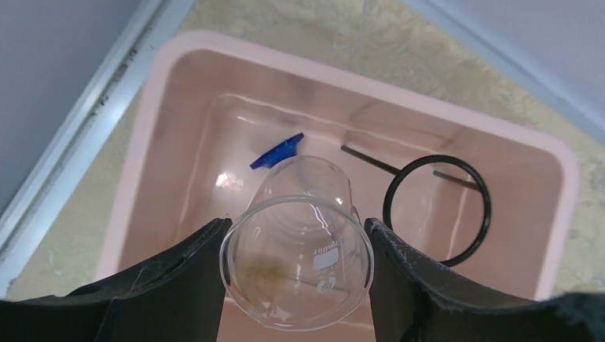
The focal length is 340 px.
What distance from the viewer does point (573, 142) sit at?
14.94 inches

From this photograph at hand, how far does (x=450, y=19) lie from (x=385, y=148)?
0.164 m

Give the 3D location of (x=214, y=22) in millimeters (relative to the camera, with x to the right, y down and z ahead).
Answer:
(-89, -150, 340)

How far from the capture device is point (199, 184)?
0.324 meters

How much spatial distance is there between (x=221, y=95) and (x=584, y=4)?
0.313 m

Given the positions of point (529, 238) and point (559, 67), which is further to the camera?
point (559, 67)

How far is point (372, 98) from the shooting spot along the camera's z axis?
21.4cm

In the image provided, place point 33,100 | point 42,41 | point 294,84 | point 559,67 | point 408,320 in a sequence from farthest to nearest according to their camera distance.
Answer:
point 559,67 > point 33,100 > point 42,41 > point 294,84 > point 408,320

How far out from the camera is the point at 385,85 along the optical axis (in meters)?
0.212

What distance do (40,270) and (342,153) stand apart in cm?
31.7

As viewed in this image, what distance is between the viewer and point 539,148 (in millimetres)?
219

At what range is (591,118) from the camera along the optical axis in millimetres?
379

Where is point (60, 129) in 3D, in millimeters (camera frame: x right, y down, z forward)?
(-248, -42, 352)

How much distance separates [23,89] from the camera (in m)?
0.295

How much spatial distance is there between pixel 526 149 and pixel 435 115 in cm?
7.2

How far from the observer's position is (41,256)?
13.17 inches

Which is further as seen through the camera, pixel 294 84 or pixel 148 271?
pixel 294 84

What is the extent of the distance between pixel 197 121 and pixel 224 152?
0.060 metres

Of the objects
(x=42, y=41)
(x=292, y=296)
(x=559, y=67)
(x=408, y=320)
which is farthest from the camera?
(x=559, y=67)

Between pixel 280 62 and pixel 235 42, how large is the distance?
0.029m

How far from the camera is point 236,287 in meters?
0.126

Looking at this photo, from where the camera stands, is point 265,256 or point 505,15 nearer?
point 265,256

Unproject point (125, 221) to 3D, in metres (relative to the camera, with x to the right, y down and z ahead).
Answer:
(-0.102, 0.029, 0.198)
